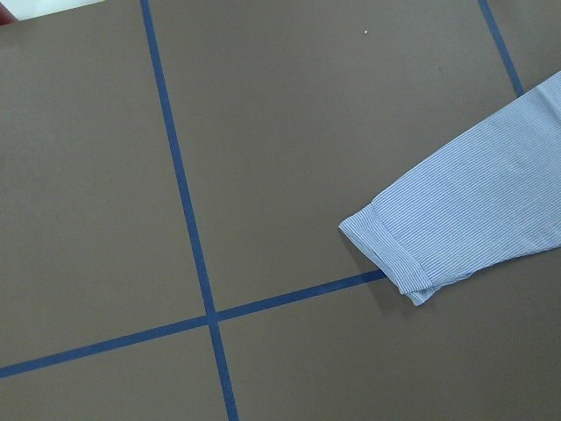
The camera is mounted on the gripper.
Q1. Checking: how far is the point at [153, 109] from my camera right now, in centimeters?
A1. The point at [153, 109] has a depth from the camera of 46.8 centimeters.

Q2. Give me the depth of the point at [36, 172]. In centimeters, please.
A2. The depth of the point at [36, 172] is 45.4 centimeters.

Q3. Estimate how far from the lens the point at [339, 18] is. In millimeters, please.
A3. From where the picture was taken, the point at [339, 18] is about 490 millimeters away.

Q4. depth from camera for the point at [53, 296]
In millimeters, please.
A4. The depth of the point at [53, 296] is 428 millimeters.

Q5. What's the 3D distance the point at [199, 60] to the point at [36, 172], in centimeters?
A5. The real-world distance between the point at [199, 60] and the point at [36, 172] is approximately 22.4 centimeters.

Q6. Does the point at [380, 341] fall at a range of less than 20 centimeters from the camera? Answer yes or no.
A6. no

